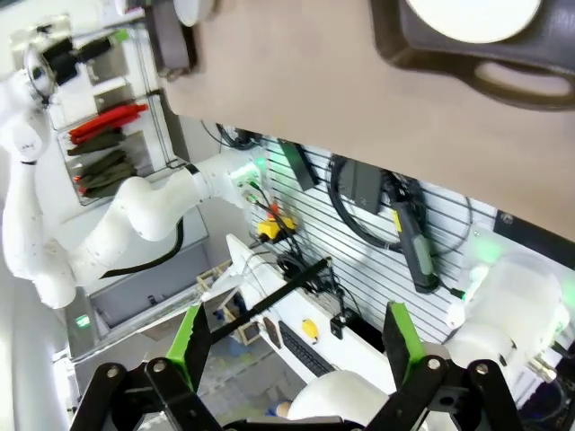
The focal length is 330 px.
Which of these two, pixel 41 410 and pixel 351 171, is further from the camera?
pixel 41 410

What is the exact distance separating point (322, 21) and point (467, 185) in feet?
0.836

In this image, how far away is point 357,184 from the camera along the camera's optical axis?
629mm

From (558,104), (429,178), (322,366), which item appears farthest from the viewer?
(322,366)

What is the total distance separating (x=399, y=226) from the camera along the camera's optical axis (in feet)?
1.770

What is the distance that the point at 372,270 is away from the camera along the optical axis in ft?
2.390

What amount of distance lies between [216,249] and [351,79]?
513.4 centimetres

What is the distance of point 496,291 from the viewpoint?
0.370m

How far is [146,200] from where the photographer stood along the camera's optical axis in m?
0.780

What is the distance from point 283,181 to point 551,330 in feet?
2.349

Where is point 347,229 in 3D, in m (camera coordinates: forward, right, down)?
(0.741, 0.127, 0.015)

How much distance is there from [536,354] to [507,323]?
84mm

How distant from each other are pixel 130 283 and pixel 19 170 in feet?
16.576

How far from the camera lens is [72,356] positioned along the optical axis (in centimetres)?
343.3

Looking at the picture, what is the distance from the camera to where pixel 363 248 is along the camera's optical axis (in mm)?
723

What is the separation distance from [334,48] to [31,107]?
54.5cm

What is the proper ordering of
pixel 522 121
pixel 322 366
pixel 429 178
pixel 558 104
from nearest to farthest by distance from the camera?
1. pixel 558 104
2. pixel 522 121
3. pixel 429 178
4. pixel 322 366

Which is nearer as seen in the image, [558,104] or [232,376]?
[558,104]

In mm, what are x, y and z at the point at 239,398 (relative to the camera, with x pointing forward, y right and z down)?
(2933, -530, 1768)

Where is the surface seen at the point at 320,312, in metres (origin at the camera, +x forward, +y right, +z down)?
(0.886, 0.079, 0.250)

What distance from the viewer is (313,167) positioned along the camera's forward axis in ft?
2.479

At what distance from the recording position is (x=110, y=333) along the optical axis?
4543mm

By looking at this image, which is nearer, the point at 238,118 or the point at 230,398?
the point at 238,118
